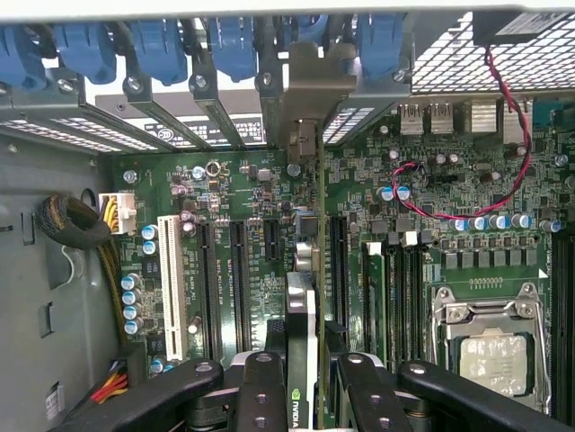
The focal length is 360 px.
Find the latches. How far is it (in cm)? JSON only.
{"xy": [235, 40], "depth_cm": 9.5}
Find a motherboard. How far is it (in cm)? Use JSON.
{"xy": [432, 199], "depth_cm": 22.2}
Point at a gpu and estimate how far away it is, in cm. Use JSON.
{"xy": [299, 378], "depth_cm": 12.9}
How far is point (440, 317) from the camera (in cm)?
22.4
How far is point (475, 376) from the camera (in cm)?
22.3
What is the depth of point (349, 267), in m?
0.222
